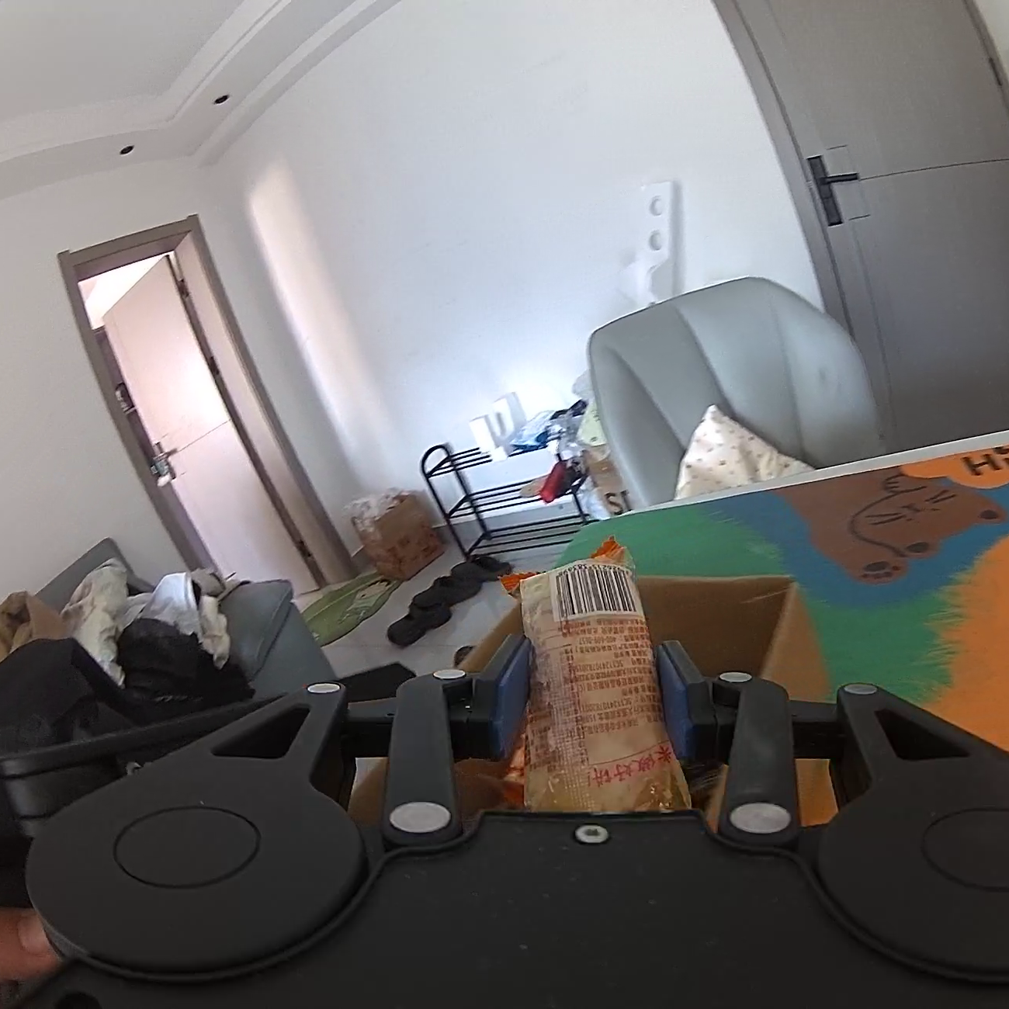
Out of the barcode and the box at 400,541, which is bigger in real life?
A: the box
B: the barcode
A
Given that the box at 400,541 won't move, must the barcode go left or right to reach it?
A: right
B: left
B
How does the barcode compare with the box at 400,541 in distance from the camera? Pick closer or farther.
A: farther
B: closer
B
